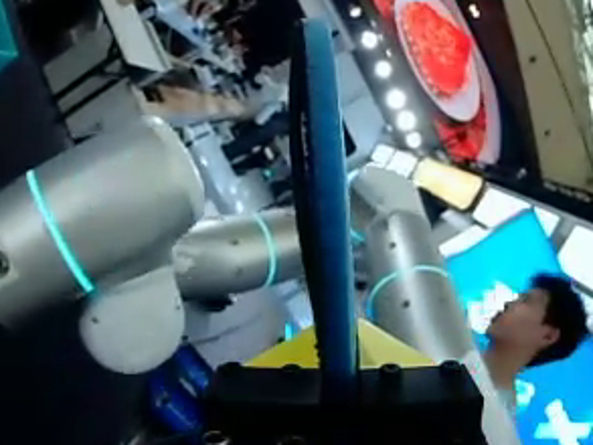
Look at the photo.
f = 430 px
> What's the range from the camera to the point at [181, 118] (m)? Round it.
Somewhere near 3.07 m.
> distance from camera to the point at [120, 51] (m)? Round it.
Roughly 1.72 m.
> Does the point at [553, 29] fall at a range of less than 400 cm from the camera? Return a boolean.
false
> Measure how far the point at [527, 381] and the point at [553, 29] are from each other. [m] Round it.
About 5.88 m.
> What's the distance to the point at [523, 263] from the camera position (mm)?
Looks like 1244 mm.
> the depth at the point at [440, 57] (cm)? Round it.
I'd estimate 613 cm.
